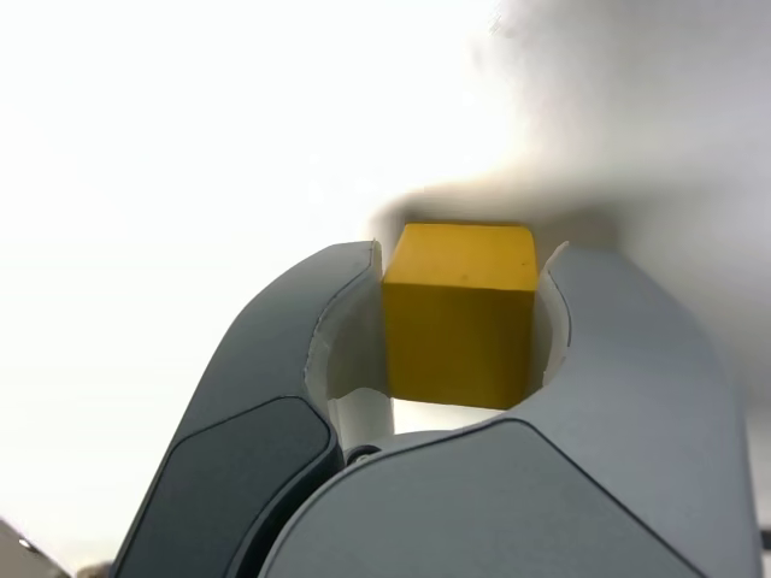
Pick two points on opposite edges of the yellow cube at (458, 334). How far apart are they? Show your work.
Physical size ≈ 5.5 cm
Edge pixels: (457, 404), (461, 224)
Apparent size = √((461 − 457)² + (404 − 224)²) = 180 px
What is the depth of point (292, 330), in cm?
8.9
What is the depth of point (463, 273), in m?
0.120
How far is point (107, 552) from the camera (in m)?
0.381
